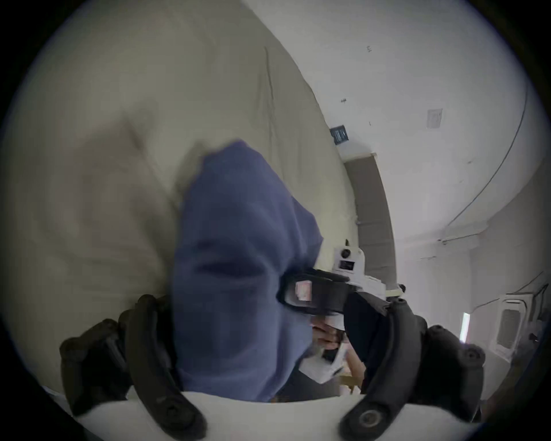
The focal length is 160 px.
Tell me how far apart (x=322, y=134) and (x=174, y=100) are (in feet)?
2.224

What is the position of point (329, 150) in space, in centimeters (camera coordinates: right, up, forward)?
(24.3, 32.4, 67.6)

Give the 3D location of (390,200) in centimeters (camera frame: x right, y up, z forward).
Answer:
(173.0, 31.4, 207.1)

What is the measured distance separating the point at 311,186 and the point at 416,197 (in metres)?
2.621

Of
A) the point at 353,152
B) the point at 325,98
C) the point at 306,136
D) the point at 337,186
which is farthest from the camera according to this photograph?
the point at 353,152

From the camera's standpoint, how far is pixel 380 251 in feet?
3.160

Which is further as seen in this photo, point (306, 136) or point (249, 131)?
point (306, 136)

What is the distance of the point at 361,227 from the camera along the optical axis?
3.534 feet

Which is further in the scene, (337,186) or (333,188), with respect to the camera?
(337,186)

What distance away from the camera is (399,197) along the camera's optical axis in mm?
1969

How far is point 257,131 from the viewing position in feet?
0.584

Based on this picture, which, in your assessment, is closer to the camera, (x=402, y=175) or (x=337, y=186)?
(x=337, y=186)

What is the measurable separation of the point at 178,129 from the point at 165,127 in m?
0.011

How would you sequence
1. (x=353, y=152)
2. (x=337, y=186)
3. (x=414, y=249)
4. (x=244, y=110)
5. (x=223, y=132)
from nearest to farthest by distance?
(x=223, y=132) → (x=244, y=110) → (x=337, y=186) → (x=353, y=152) → (x=414, y=249)

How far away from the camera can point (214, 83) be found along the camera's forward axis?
11.4cm

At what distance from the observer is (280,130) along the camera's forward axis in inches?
9.28

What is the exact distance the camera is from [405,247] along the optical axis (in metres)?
3.306

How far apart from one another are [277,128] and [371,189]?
1192mm

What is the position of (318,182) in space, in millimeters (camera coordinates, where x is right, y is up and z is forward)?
(109, 99, 396)

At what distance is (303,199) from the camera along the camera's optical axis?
0.278m

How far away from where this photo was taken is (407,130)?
3.079 feet

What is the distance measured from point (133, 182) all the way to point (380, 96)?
4.399 feet

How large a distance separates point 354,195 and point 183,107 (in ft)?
4.279
